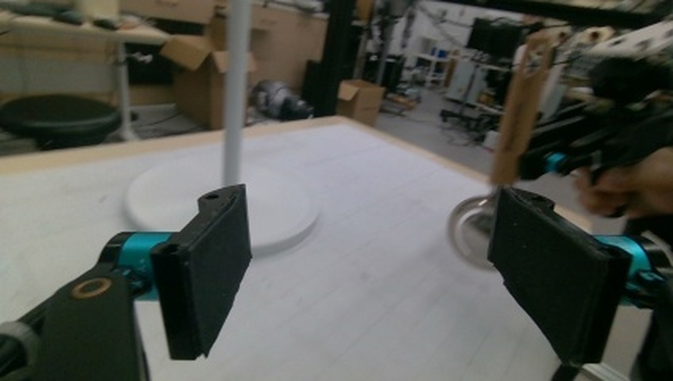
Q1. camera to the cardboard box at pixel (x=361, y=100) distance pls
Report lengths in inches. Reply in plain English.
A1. The camera is separated from the cardboard box at pixel (x=361, y=100) by 109.9 inches.

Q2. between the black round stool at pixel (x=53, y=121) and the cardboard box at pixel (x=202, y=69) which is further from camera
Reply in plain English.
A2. From the camera's viewpoint, the farther of the black round stool at pixel (x=53, y=121) and the cardboard box at pixel (x=202, y=69) is the cardboard box.

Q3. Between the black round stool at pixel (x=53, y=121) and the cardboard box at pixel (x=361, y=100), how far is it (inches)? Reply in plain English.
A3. The vector from the cardboard box at pixel (x=361, y=100) to the black round stool at pixel (x=53, y=121) has a length of 84.4 inches.

